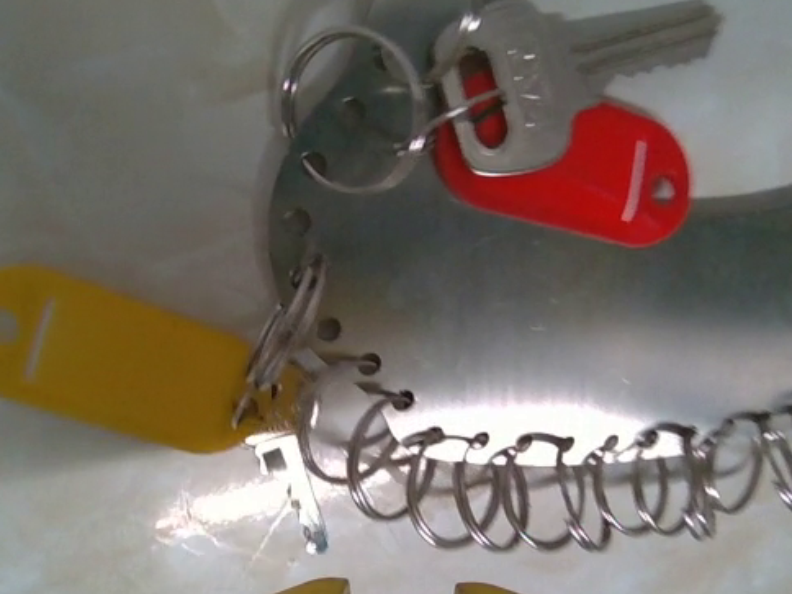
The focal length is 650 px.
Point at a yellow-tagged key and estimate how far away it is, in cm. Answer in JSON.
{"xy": [61, 346], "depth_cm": 9.9}
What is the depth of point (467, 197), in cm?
10.4
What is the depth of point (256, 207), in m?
0.101
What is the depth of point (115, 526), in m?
0.115
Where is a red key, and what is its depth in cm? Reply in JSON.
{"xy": [617, 187], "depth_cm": 10.9}
